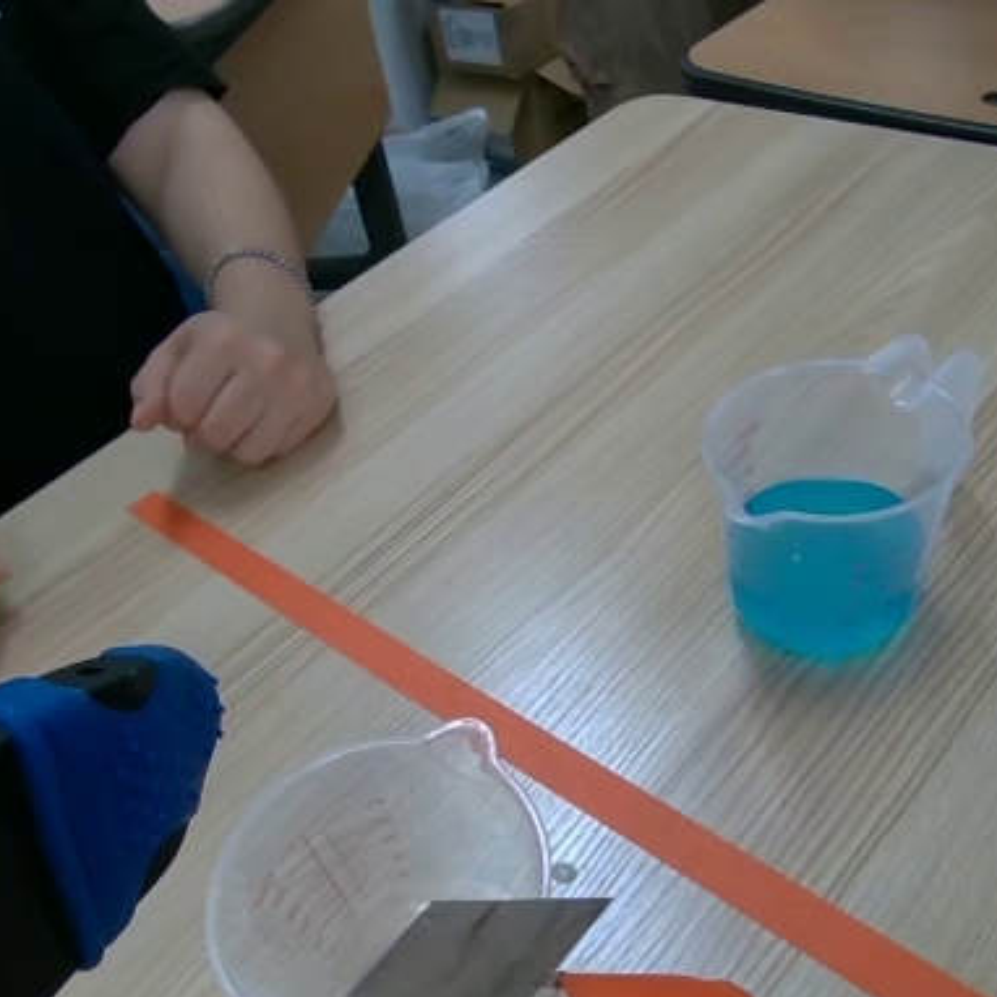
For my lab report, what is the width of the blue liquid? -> 0.067 meters
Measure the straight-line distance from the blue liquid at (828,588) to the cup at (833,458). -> 0.082 meters
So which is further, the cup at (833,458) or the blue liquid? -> the cup
